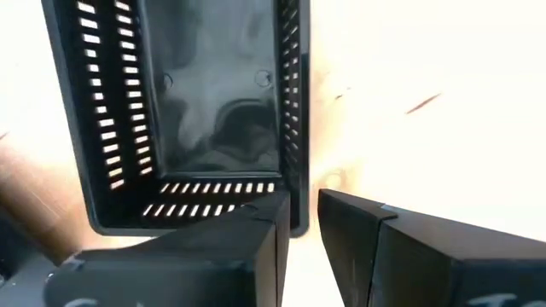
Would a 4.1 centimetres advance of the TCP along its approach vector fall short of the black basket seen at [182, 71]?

yes

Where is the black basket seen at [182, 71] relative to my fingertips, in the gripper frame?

Move the gripper 68 millimetres to the left, 46 millimetres up and 84 millimetres forward.

